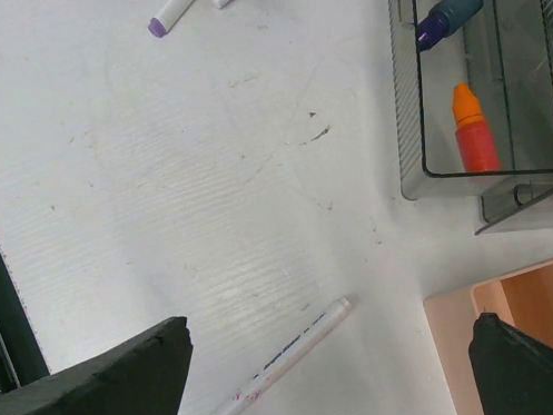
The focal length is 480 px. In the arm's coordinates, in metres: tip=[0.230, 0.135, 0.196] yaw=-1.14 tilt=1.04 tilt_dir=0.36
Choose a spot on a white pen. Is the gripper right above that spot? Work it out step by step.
White pen: at (308, 338)
Going straight down, the gripper lands at: (303, 339)
Offset right in the picture ≈ 0.004 m
Offset up in the picture ≈ 0.001 m
Picture right, in the arm's axes = (cos(yaw), sin(yaw)) = (cos(-1.14), sin(-1.14)) = (0.418, -0.909)
Picture up, in the arm's axes = (-sin(yaw), cos(yaw)) = (0.909, 0.418)
Move = offset right × picture right + offset up × picture up = 0.004 × (0.418, -0.909) + 0.001 × (0.909, 0.418) = (0.003, -0.003) m
Goal = tip + move = (0.230, 0.135) + (0.003, -0.003) = (0.233, 0.132) m
Distance to move = √(0.003² + (-0.003)²) = 0.004 m
Lined up (within 0.02 m)? 0.004 < 0.02, so yes
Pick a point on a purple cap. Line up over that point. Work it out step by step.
Purple cap: at (158, 30)
Going straight down, the gripper lands at: (303, 339)
Offset right in the picture ≈ -0.108 m
Offset up in the picture ≈ 0.223 m
Picture right, in the arm's axes = (cos(yaw), sin(yaw)) = (cos(-1.14), sin(-1.14)) = (0.418, -0.909)
Picture up, in the arm's axes = (-sin(yaw), cos(yaw)) = (0.909, 0.418)
Move = offset right × picture right + offset up × picture up = -0.108 × (0.418, -0.909) + 0.223 × (0.909, 0.418) = (0.158, 0.191) m
Goal = tip + move = (0.230, 0.135) + (0.158, 0.191) = (0.388, 0.326) m
Distance to move = √(0.158² + 0.191²) = 0.248 m
Already lined up (within 0.02 m)? 0.248 ≥ 0.02, so no
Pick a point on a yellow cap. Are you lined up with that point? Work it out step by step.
Yellow cap: at (466, 106)
Going straight down, the gripper lands at: (303, 339)
Offset right in the picture ≈ 0.094 m
Offset up in the picture ≈ 0.137 m
Picture right, in the arm's axes = (cos(yaw), sin(yaw)) = (cos(-1.14), sin(-1.14)) = (0.418, -0.909)
Picture up, in the arm's axes = (-sin(yaw), cos(yaw)) = (0.909, 0.418)
Move = offset right × picture right + offset up × picture up = 0.094 × (0.418, -0.909) + 0.137 × (0.909, 0.418) = (0.164, -0.028) m
Goal = tip + move = (0.230, 0.135) + (0.164, -0.028) = (0.394, 0.107) m
Distance to move = √(0.164² + (-0.028)²) = 0.166 m
Lined up (within 0.02 m)? 0.166 ≥ 0.02, so no
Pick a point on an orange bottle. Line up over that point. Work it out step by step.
Orange bottle: at (476, 139)
Going straight down, the gripper lands at: (303, 339)
Offset right in the picture ≈ 0.098 m
Offset up in the picture ≈ 0.116 m
Picture right, in the arm's axes = (cos(yaw), sin(yaw)) = (cos(-1.14), sin(-1.14)) = (0.418, -0.909)
Picture up, in the arm's axes = (-sin(yaw), cos(yaw)) = (0.909, 0.418)
Move = offset right × picture right + offset up × picture up = 0.098 × (0.418, -0.909) + 0.116 × (0.909, 0.418) = (0.146, -0.041) m
Goal = tip + move = (0.230, 0.135) + (0.146, -0.041) = (0.376, 0.094) m
Distance to move = √(0.146² + (-0.041)²) = 0.152 m
Already lined up (within 0.02 m)? 0.152 ≥ 0.02, so no
